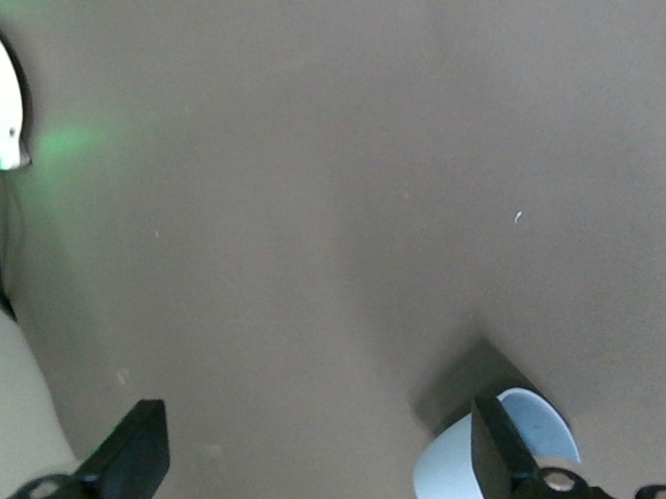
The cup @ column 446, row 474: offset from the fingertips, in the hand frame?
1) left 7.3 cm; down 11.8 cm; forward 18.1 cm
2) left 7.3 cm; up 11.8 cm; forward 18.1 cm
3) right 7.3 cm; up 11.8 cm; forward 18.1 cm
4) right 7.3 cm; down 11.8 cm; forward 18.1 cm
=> 4
